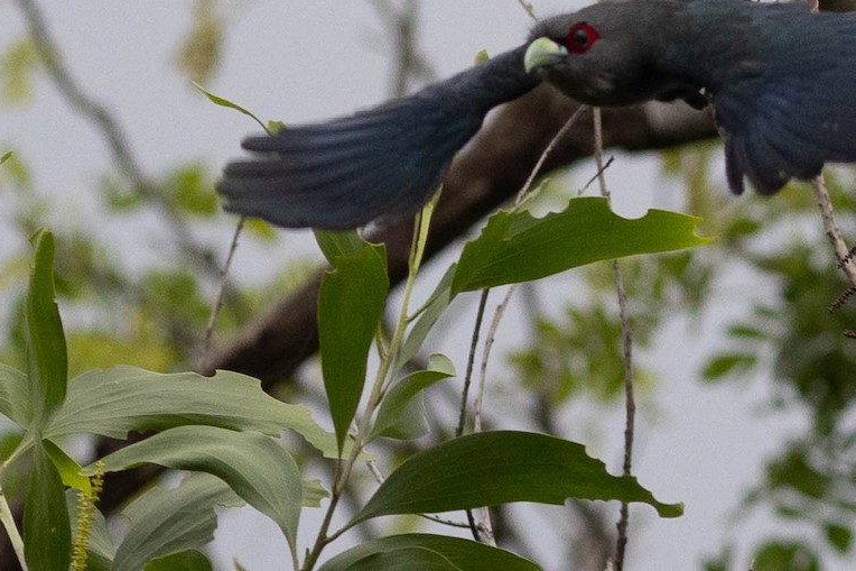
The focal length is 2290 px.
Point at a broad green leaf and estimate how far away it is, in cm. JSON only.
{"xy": [504, 477], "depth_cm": 107.6}
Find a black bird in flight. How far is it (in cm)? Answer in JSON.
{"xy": [615, 64], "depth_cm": 115.1}
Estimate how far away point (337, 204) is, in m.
1.126
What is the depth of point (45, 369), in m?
1.041
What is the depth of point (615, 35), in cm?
115.8
